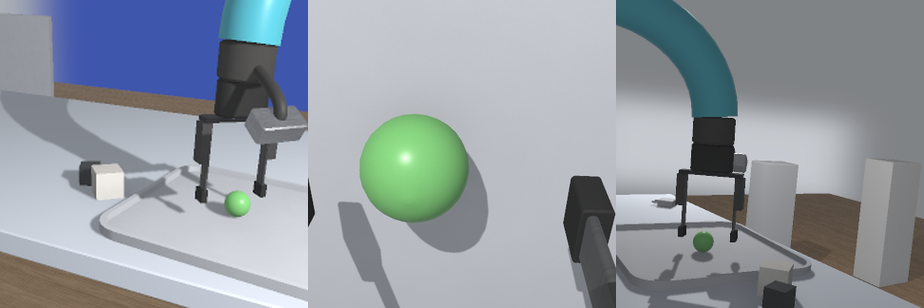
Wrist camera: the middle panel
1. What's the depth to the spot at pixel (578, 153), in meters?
0.150 m.
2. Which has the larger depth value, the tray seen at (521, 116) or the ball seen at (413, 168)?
The tray.
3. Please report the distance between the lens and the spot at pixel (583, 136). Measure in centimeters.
14.7 cm.
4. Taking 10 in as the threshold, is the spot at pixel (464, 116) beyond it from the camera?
No.
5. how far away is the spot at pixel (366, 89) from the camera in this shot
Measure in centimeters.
13.9 cm.
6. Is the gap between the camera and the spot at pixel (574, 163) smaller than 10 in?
Yes.
